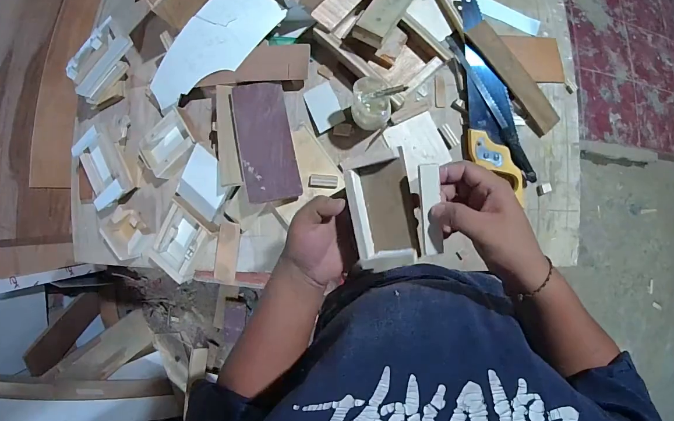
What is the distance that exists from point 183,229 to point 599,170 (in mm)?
1543

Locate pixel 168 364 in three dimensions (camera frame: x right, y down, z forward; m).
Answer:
(-0.824, 0.704, 1.457)

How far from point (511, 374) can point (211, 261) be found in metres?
0.582

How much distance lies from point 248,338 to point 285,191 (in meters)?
0.262

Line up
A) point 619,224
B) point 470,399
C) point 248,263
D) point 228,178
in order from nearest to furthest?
point 470,399
point 228,178
point 248,263
point 619,224

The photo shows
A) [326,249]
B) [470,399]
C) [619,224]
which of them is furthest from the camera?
[619,224]

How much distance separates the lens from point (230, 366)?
0.397m

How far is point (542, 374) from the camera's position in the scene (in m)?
0.231

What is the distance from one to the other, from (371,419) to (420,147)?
0.495 metres

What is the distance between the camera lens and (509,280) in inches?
11.83

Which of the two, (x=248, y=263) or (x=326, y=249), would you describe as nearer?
(x=326, y=249)

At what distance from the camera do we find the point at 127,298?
57.54 inches

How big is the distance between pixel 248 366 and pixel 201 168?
37.6cm

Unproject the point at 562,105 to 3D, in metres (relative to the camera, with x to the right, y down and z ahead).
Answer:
(0.439, -0.217, 0.588)

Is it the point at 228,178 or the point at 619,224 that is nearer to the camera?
the point at 228,178

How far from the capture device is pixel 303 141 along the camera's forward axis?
621 millimetres

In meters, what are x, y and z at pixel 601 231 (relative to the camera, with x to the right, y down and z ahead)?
(1.150, 0.084, 1.257)

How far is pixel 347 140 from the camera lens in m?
0.639

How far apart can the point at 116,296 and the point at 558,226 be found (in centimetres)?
177.9

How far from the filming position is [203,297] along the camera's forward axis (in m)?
1.467

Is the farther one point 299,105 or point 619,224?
point 619,224

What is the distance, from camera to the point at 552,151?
596mm

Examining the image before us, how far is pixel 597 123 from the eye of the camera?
1.125 m
